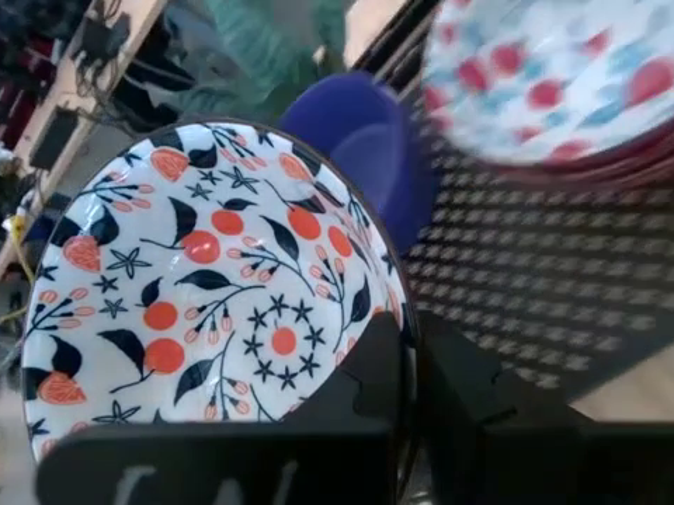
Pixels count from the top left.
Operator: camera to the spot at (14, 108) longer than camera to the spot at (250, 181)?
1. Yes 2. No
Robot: 1.
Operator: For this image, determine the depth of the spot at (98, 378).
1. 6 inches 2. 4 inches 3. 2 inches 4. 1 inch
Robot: 1.
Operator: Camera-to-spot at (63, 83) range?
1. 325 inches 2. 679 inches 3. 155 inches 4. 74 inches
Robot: 4.
